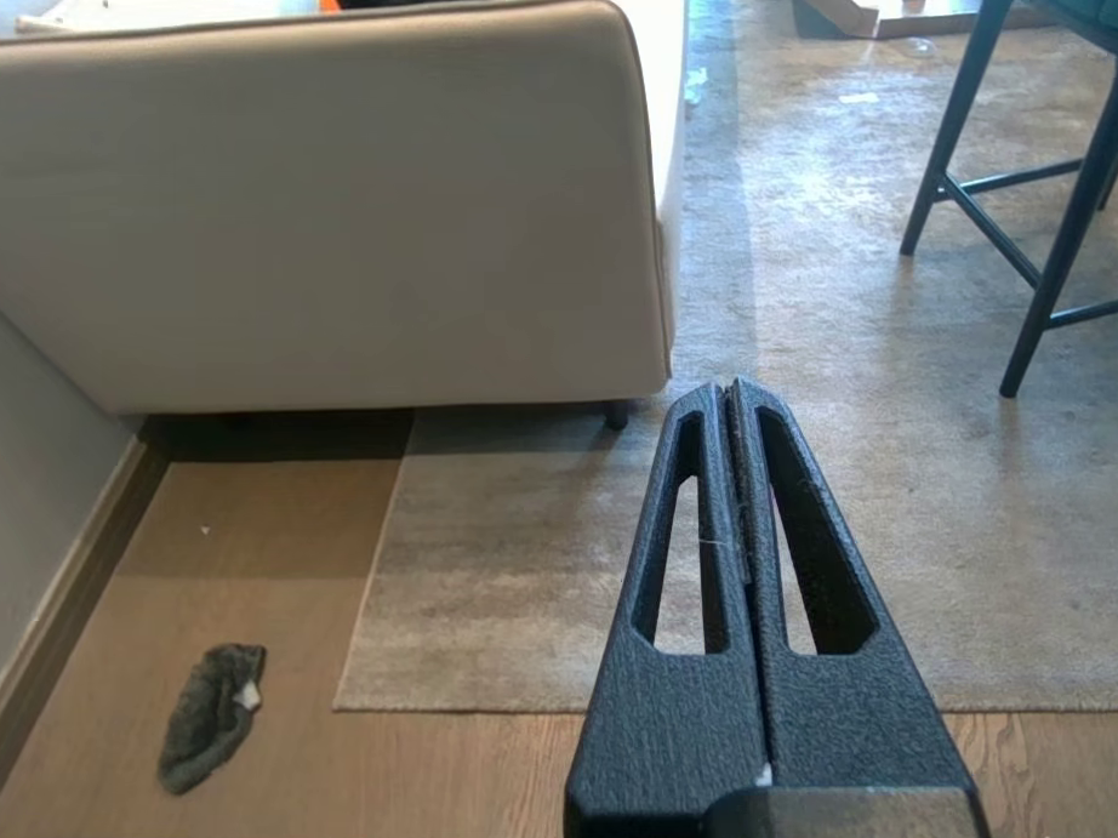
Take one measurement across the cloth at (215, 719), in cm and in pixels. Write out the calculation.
Actual size ≈ 10.4 cm
Opposite edges: (176, 703), (248, 733)
Size in the image = √((248 − 176)² + (733 − 703)²) = 78 px
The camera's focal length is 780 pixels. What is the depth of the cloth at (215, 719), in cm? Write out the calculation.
Distance = focal length × actual size / size in the image = 780 × 10.4 / 78 = 104.0 cm
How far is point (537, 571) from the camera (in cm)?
109.1
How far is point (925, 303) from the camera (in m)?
1.36
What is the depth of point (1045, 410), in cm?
120.0
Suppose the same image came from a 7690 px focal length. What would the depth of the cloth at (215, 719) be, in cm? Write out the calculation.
Distance = focal length × actual size / size in the image = 7690 × 10.4 / 78 = 1025.3 cm
